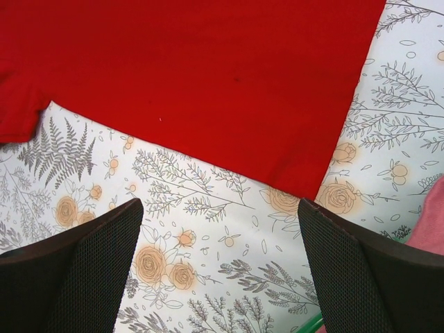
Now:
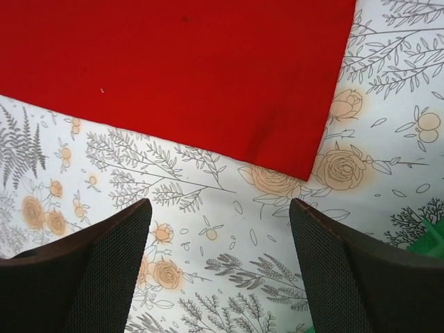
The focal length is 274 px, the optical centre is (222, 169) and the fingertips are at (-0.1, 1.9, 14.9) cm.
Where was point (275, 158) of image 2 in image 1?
[290, 183]
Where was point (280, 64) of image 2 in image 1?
[300, 119]
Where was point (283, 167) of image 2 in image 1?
[295, 191]
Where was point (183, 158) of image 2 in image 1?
[216, 178]
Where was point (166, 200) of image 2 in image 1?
[195, 210]
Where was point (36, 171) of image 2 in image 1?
[81, 175]
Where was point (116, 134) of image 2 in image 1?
[163, 153]
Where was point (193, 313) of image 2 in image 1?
[200, 314]
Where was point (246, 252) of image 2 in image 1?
[256, 259]
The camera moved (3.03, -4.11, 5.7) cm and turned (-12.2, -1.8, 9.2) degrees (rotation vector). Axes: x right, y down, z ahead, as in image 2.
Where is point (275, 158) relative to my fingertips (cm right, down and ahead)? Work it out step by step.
In image 1: (290, 183)
Lens distortion: small
Without the rotation = (290, 183) rotated by (12.2, 1.8, -9.2) degrees = (297, 112)
Shift in y = 112 - 158 = -46 px
Pixels from centre = 112 - 169 = -57 px
Depth = (focal length * move down - pixels from centre * move ahead) / shift = (274 * (-4.11) - (-57) * 5.7) / (-46) = (-1126.14 - (-324.9)) / (-46) = -801.24 / (-46) = 17.4 cm
Right of the camera = (x - centre x) * depth / focal length = (275 - 222) * 17.4 / 274 = 3.4 cm
Down from the camera = (y - centre y) * depth / focal length = (158 - 169) * 17.4 / 274 = -0.7 cm
From the fingertips = (right, down, depth) - fingertips = (3.4, -0.7, 17.4) - (-0.1, 1.9, 14.9) = (3.5, -2.6, 2.5) cm
Would the fingertips close on that exact spot? no
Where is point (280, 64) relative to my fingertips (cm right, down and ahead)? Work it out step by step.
In image 1: (300, 119)
Lens distortion: small
Without the rotation = (300, 119) rotated by (12.2, 1.8, -9.2) degrees = (301, 41)
Shift in y = 41 - 64 = -23 px
Pixels from centre = 41 - 169 = -128 px
Depth = (focal length * move down - pixels from centre * move ahead) / shift = (274 * (-4.11) - (-128) * 5.7) / (-23) = (-1126.14 - (-729.6)) / (-23) = -396.54 / (-23) = 17.2 cm
Right of the camera = (x - centre x) * depth / focal length = (280 - 222) * 17.2 / 274 = 3.6 cm
Down from the camera = (y - centre y) * depth / focal length = (64 - 169) * 17.2 / 274 = -6.6 cm
From the fingertips = (right, down, depth) - fingertips = (3.6, -6.6, 17.2) - (-0.1, 1.9, 14.9) = (3.7, -8.5, 2.3) cm
Would the fingertips close on that exact spot? no
